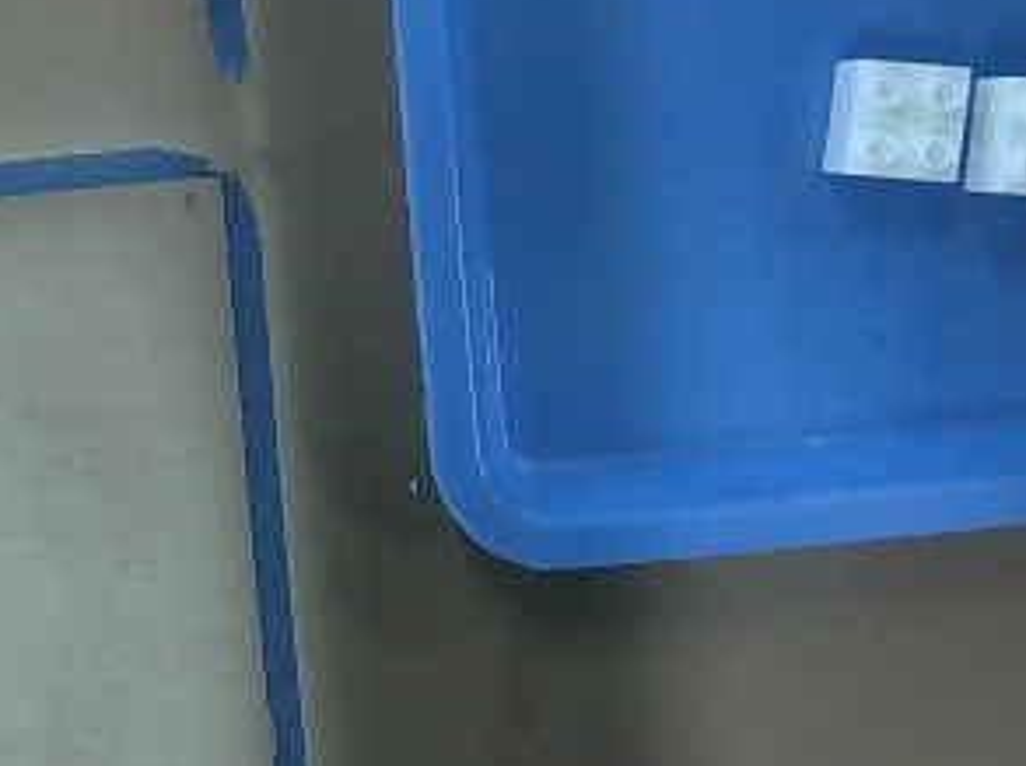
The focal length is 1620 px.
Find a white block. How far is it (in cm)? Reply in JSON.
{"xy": [894, 110], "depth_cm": 45.6}
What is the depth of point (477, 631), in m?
0.498
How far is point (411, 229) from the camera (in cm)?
44.7
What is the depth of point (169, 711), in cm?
50.1
